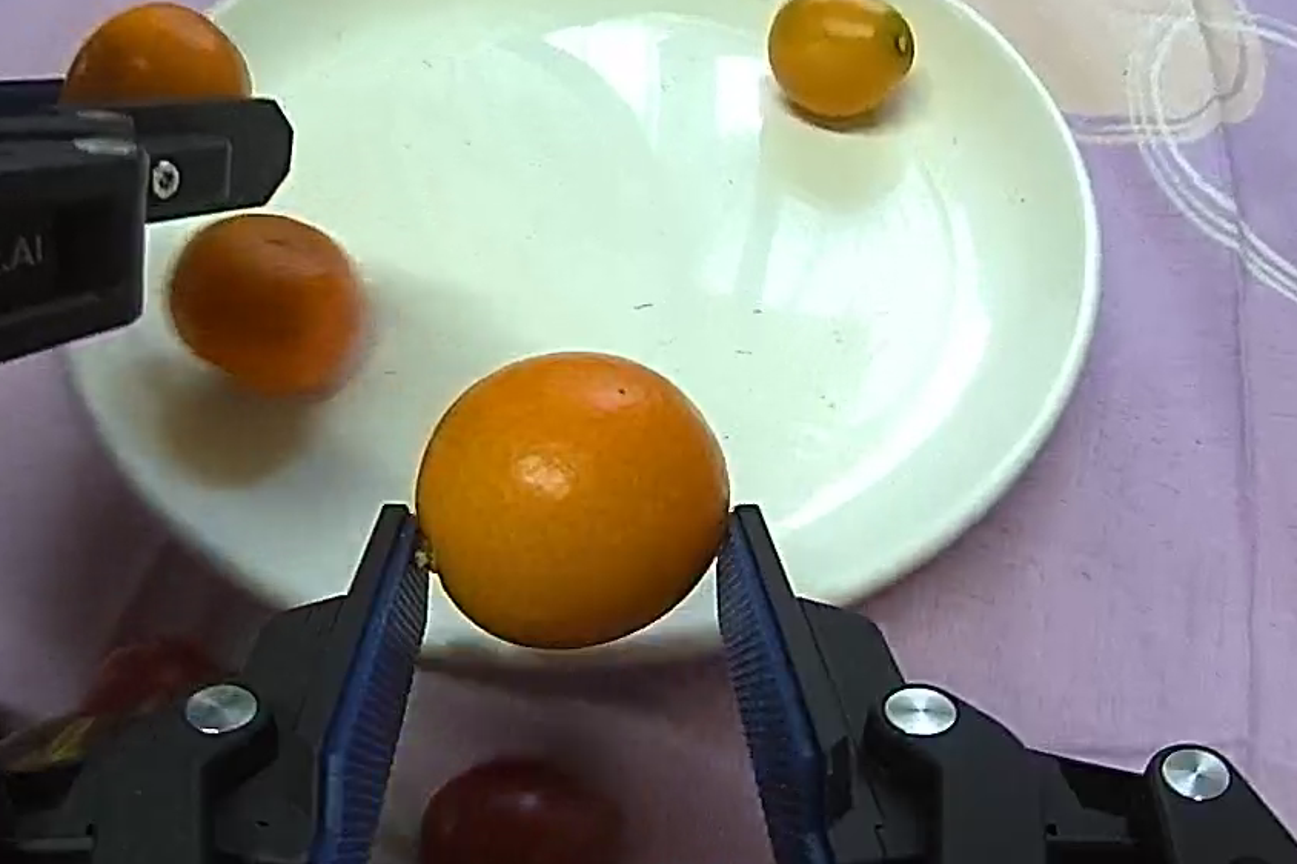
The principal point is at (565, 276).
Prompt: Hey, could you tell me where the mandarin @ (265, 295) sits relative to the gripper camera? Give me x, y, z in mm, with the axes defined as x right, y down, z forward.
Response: (-63, 1, 189)

